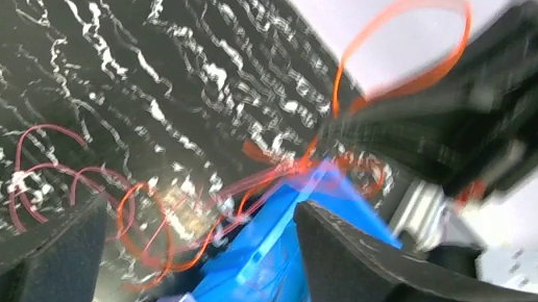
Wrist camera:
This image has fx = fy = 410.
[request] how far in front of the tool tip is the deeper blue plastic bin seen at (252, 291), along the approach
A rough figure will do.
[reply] That'd be 0.12 metres.
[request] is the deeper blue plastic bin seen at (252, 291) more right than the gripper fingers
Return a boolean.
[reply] True
